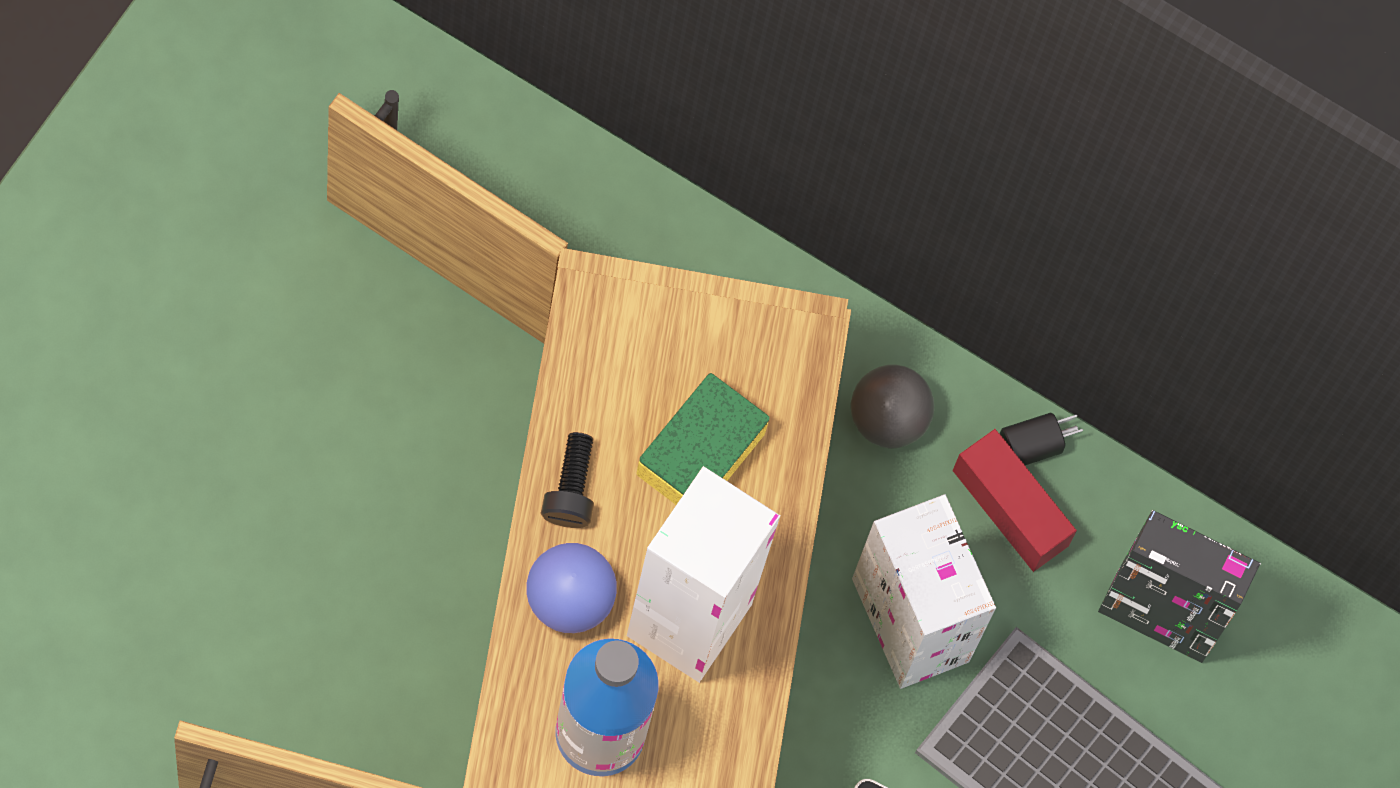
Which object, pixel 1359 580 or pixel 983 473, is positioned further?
pixel 1359 580

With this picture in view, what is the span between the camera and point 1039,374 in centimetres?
459.2

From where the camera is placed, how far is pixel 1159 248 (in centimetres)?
419.1

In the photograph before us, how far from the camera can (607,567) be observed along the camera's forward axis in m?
3.58

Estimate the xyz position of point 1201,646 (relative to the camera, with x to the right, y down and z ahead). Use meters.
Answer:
(0.394, 0.198, 3.834)

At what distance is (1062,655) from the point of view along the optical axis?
3862mm

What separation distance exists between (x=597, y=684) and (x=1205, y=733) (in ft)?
2.08

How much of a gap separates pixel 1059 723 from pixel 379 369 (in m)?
0.61

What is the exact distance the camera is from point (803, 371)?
3.70 meters

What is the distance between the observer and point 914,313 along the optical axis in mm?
4640

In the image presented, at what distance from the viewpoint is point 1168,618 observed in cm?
381.2

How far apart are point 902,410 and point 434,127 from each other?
1.490 ft

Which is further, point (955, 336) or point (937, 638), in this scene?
point (955, 336)

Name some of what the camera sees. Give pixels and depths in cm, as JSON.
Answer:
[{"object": "ball", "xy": [571, 588], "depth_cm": 356.4}, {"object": "bolt", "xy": [571, 486], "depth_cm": 362.9}]

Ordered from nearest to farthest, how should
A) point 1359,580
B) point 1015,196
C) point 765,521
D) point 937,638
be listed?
point 765,521 < point 937,638 < point 1015,196 < point 1359,580

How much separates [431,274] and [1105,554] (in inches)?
23.01

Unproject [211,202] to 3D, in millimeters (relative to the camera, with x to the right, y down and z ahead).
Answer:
(-393, -154, 3927)

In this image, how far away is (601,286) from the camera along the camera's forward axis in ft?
12.17
